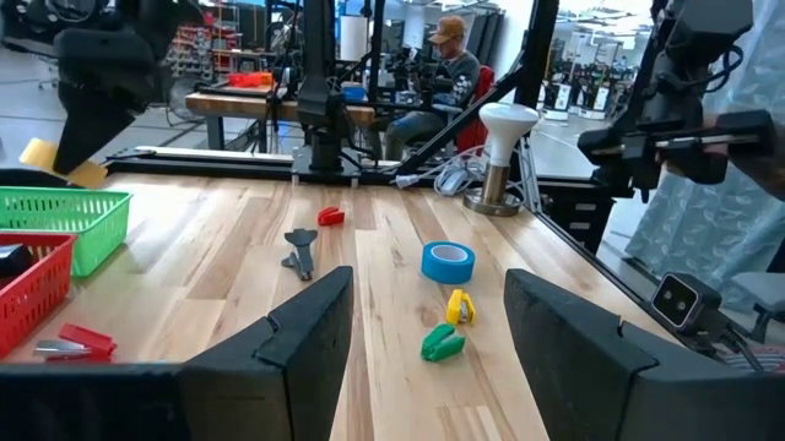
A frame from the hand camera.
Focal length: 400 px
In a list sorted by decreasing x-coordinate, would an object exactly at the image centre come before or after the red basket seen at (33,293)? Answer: before
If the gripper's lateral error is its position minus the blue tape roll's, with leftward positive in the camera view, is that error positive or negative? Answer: positive
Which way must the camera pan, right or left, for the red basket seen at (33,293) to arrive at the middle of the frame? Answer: left
